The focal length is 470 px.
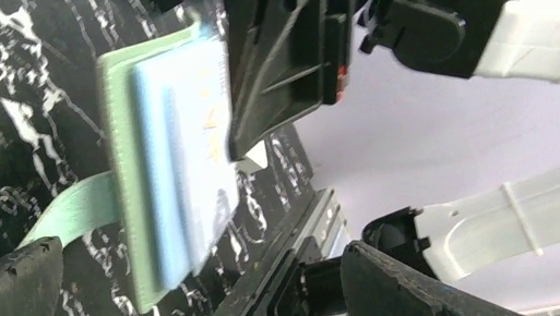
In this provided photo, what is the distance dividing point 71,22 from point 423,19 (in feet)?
0.760

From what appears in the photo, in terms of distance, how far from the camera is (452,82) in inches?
28.33

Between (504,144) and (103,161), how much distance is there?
0.607m

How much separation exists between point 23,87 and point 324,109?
0.556m

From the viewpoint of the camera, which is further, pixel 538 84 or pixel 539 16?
pixel 538 84

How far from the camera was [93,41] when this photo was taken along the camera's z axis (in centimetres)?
33.7

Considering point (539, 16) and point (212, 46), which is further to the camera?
point (539, 16)

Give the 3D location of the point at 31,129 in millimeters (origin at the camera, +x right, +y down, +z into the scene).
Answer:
(-141, -17, 251)

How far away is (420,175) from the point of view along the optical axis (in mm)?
768

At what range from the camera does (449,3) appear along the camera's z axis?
0.308 m

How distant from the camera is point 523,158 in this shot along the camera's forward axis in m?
0.725

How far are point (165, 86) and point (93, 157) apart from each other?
0.494ft

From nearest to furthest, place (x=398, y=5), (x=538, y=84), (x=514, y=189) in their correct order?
(x=398, y=5) → (x=514, y=189) → (x=538, y=84)

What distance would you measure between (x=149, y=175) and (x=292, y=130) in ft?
1.907

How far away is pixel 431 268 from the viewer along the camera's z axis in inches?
18.16

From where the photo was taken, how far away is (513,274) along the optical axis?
2.515ft

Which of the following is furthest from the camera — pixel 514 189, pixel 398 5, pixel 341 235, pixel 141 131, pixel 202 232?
pixel 341 235

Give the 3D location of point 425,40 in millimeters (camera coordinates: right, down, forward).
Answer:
(88, -72, 315)

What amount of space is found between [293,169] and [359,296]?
54.4cm

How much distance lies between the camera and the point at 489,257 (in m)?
0.454

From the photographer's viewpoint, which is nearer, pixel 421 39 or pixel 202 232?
pixel 202 232

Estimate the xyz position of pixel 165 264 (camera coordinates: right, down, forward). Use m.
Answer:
(-0.045, 0.041, 0.178)

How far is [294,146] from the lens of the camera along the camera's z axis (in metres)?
0.720
